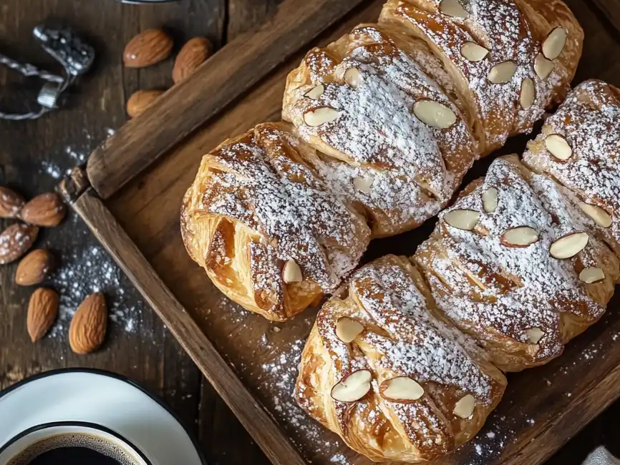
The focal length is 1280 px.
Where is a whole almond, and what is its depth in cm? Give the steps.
Pixel: (89, 325)
Edge pixels: (79, 353), (99, 292)
Apparent size = √((99 − 79)² + (353 − 292)²) = 64 px
Actual size ≈ 2.5 cm
Distance = focal length × actual size / apparent size = 1280 × 2.5 / 64 = 50.0 cm
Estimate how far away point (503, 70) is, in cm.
45.8
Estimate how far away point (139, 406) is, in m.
0.474
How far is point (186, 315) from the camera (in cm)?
47.8
